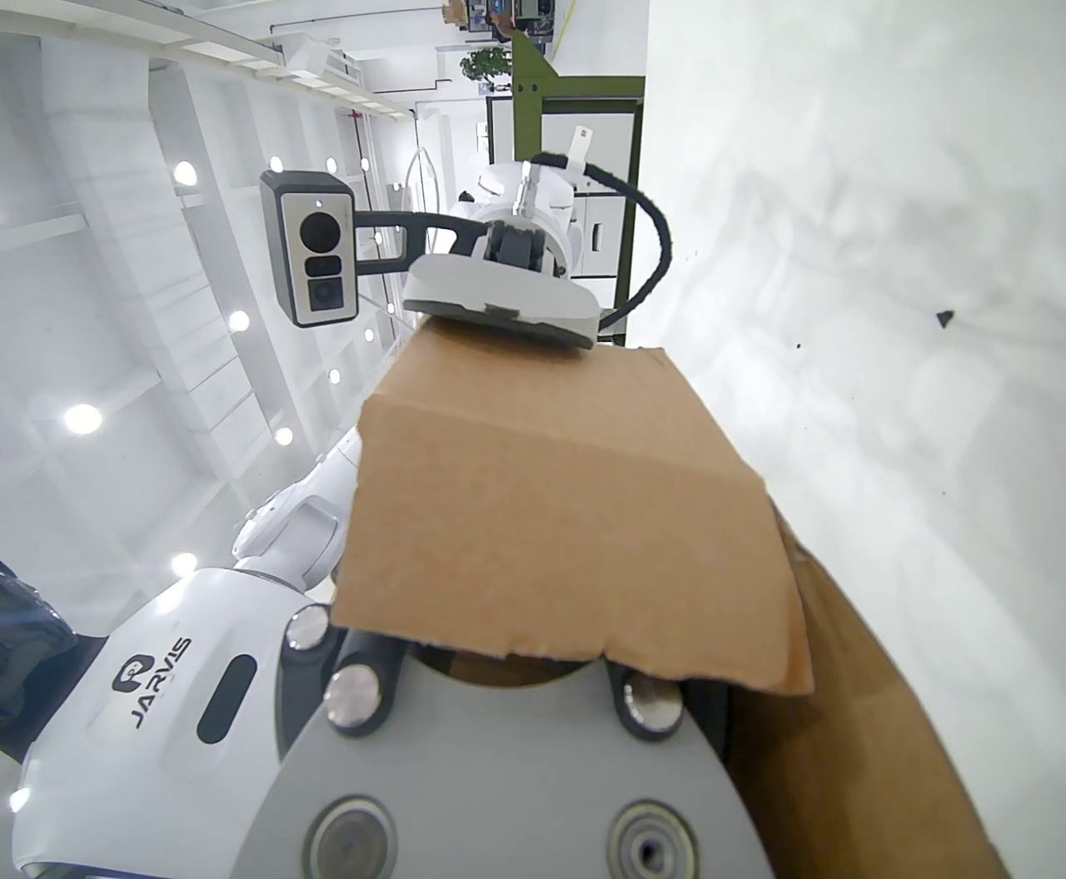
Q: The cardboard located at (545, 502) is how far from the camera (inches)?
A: It's 2.9 inches away.
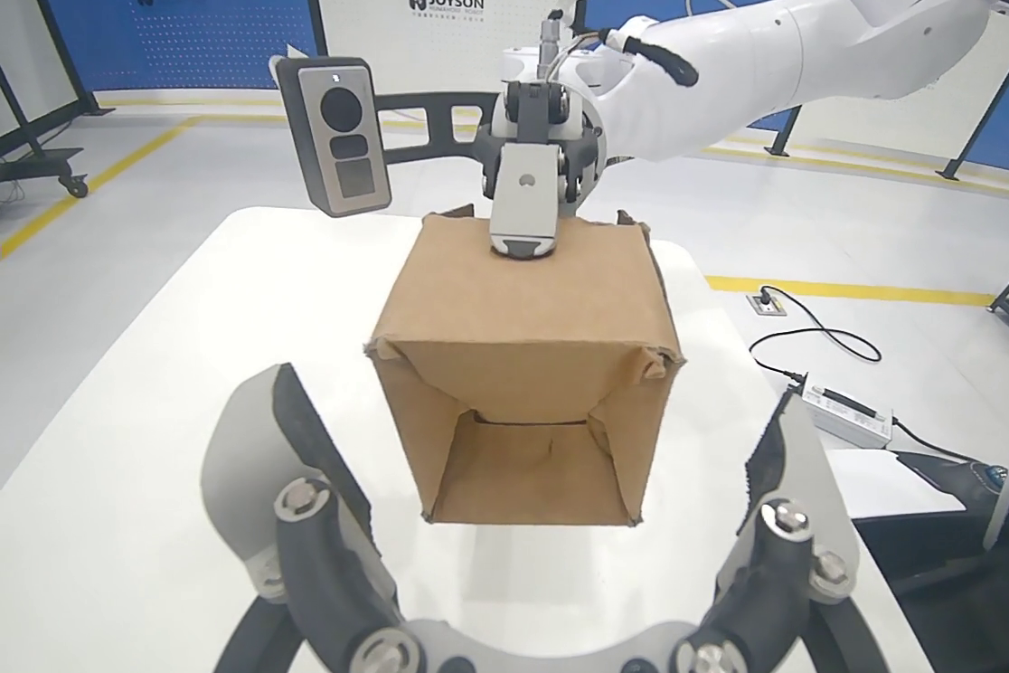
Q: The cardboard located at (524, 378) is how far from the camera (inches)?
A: It's 4.7 inches away.
